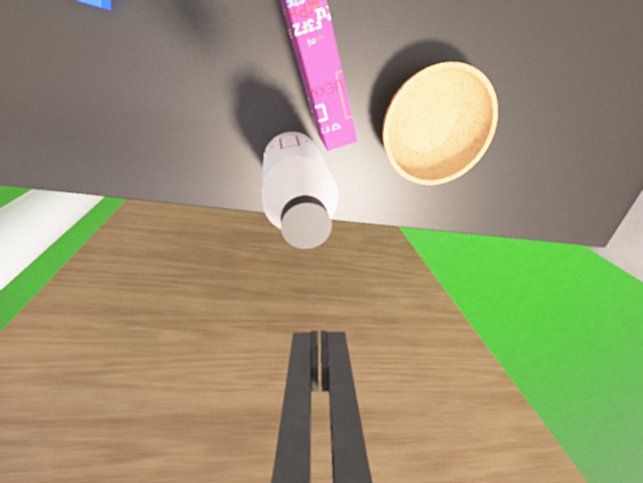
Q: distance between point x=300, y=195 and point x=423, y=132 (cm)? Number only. 17.2
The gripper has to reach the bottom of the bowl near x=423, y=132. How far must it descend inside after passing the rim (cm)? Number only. 2.9
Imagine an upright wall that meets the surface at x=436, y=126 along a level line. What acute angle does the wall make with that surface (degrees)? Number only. 90
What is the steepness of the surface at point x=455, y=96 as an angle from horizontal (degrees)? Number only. 37
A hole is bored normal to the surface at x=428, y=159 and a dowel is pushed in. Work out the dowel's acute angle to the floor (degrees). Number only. 50
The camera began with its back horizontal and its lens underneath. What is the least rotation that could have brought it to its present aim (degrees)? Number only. 30
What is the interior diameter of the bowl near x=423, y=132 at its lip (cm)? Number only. 9.2
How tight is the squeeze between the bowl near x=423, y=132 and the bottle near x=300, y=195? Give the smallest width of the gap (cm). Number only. 5.3
